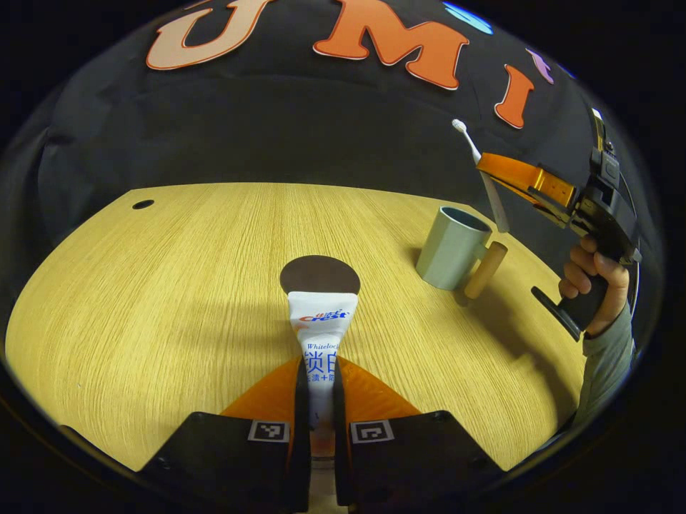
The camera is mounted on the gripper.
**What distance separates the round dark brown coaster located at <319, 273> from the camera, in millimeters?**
272 mm

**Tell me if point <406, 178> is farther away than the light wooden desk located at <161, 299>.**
yes

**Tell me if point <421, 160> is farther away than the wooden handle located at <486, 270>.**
yes

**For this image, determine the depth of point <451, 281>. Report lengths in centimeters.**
28.0 cm

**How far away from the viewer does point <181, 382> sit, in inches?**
4.8 in

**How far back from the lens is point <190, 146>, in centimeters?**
43.0 cm

